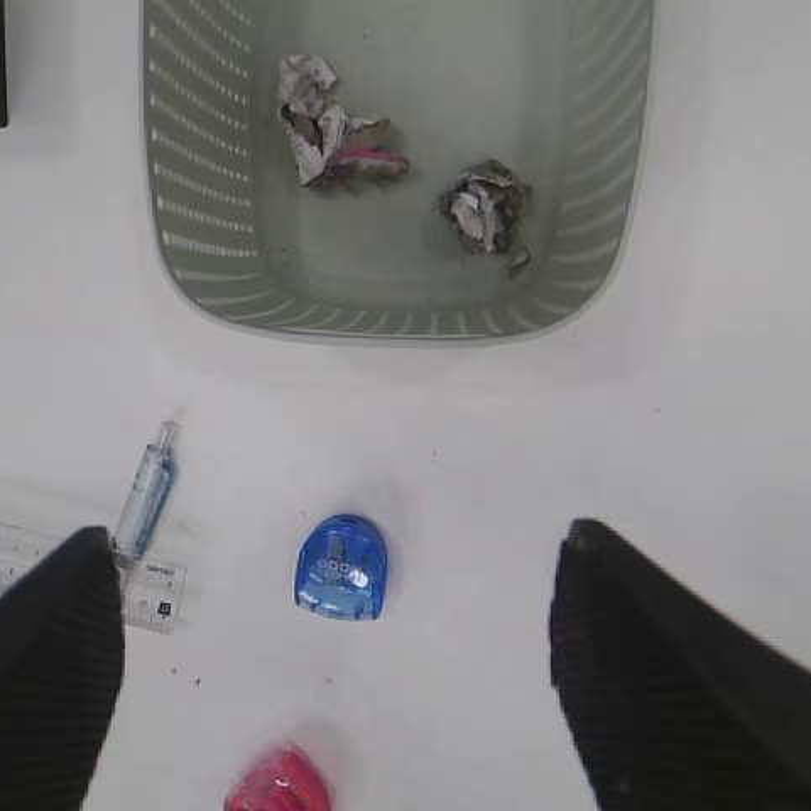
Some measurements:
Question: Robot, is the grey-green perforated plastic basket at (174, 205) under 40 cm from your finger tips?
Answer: yes

